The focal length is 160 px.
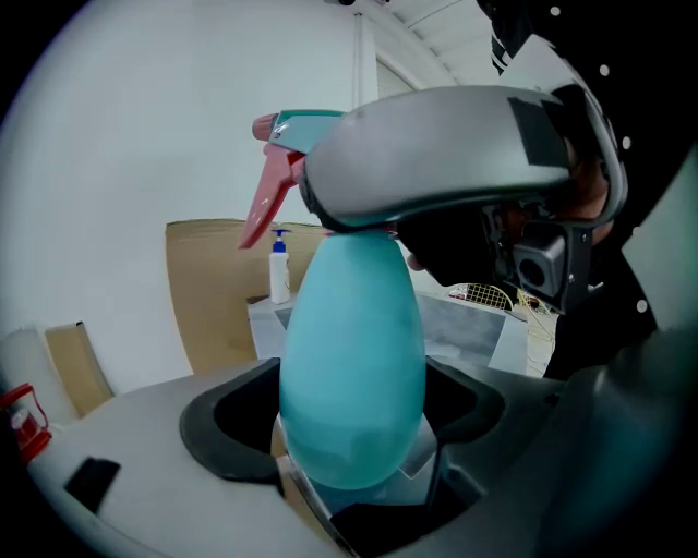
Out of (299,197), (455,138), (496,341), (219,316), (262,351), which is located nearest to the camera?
(455,138)

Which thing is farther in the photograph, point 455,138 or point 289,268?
point 289,268

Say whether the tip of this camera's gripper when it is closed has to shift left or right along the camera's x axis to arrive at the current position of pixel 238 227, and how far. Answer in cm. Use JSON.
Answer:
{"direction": "left", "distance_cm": 29.5}

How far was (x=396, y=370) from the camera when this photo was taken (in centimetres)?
6.6

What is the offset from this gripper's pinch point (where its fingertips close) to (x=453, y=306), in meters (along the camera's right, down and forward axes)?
(0.276, 0.031, 0.292)

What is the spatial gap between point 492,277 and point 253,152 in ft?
1.891

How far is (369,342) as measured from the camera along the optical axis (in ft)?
0.214

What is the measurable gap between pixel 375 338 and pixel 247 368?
7.0 cm

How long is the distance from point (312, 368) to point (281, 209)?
1.569 ft

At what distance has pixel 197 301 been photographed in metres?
0.330

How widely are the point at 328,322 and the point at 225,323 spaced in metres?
0.455

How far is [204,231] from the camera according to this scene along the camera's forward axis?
323 millimetres

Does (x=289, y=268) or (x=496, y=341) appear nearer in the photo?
(x=496, y=341)

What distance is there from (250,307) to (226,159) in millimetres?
398

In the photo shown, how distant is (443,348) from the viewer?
398 millimetres

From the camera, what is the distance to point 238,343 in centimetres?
39.3

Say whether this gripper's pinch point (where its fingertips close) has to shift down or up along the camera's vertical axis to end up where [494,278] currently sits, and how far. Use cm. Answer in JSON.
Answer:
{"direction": "up", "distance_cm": 5.2}

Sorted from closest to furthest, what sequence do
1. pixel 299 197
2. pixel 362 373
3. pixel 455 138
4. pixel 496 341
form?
pixel 455 138
pixel 362 373
pixel 496 341
pixel 299 197

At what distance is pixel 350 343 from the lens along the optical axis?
2.54 inches

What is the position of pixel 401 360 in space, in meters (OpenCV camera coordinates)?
(0.024, 0.038, 0.068)

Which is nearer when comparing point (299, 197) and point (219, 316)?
point (219, 316)

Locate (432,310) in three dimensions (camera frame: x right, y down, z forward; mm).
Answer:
(247, 101, 453)

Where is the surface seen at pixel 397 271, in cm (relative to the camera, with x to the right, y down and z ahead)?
(2.4, -0.2, 8.1)

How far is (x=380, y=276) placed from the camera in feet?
0.244

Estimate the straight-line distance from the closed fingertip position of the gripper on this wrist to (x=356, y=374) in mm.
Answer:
50

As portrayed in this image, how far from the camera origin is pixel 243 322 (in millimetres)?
398

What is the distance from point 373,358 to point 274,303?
1.142ft
